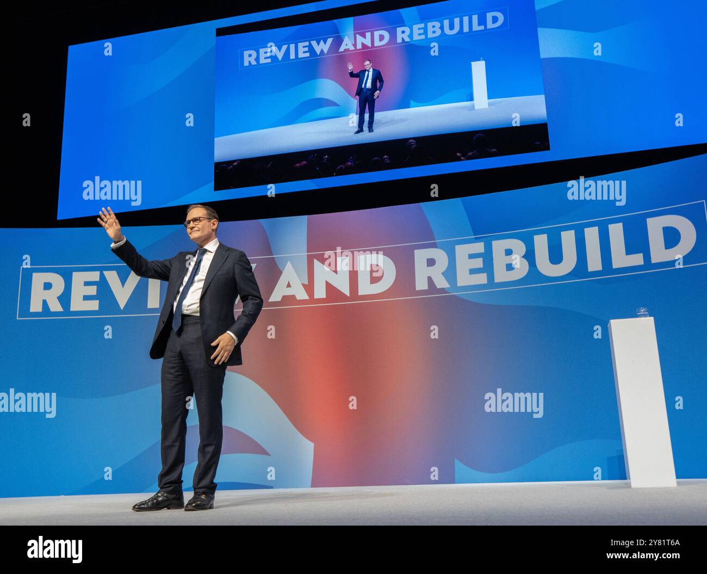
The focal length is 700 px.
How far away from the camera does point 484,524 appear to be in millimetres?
2361

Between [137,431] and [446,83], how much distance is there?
314 centimetres

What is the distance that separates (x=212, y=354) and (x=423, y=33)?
9.58 ft

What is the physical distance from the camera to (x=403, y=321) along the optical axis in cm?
464

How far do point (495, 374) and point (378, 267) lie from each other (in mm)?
1048

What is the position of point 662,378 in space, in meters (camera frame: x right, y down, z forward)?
(1.70, 0.50, 3.87)

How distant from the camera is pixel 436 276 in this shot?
4.66 metres

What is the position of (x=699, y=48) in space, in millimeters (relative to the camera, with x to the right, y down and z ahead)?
(2208, -1522, 4488)

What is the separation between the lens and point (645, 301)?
14.1ft

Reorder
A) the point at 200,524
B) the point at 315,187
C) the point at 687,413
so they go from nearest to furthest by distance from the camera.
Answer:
the point at 200,524 → the point at 687,413 → the point at 315,187

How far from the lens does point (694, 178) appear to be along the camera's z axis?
4258mm

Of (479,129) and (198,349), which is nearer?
(198,349)

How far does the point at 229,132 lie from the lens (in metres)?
5.17

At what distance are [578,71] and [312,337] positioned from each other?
8.25ft

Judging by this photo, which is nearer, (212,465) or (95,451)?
(212,465)

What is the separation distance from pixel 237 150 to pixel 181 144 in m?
0.45

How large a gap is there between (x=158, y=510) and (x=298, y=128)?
2918mm

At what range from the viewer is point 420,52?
494 centimetres

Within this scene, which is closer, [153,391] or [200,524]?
[200,524]

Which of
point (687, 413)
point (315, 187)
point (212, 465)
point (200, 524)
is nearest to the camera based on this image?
point (200, 524)

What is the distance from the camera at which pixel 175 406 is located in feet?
11.0

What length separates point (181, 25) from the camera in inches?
216

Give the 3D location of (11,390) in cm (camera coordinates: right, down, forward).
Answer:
(-227, 69, 466)
